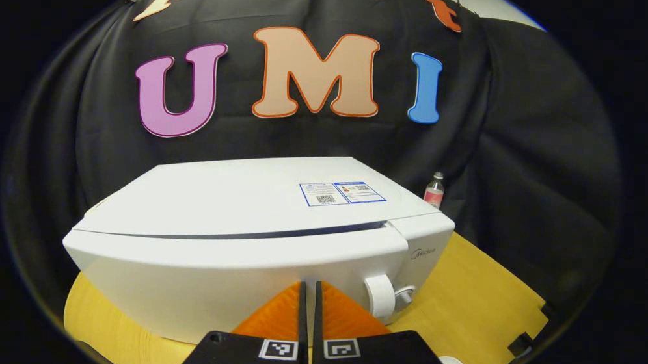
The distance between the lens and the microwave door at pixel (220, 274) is eleven centimetres.
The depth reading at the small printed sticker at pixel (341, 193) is twenty-two centimetres.
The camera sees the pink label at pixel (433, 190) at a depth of fifty-four centimetres.
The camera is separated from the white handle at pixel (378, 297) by fourteen centimetres.
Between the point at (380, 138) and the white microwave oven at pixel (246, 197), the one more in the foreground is the white microwave oven at pixel (246, 197).
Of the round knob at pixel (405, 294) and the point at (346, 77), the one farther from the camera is the point at (346, 77).
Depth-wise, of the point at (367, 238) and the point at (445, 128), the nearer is the point at (367, 238).
